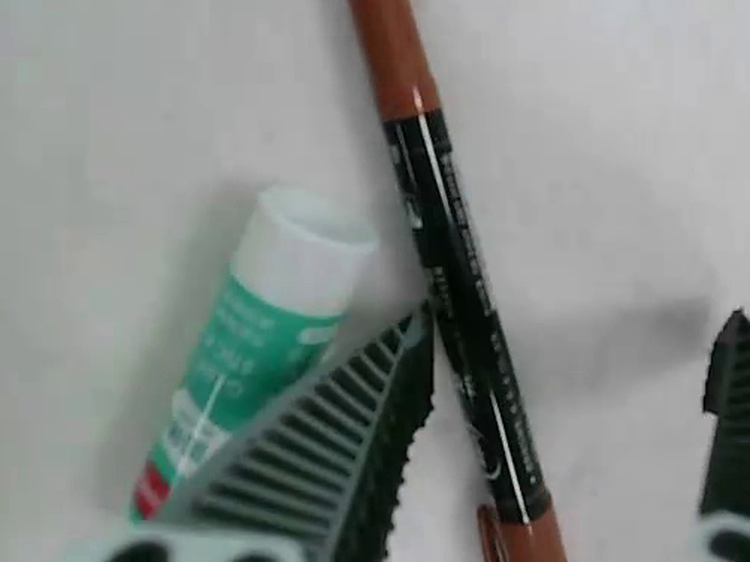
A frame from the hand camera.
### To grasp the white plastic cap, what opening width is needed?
approx. 2.1cm

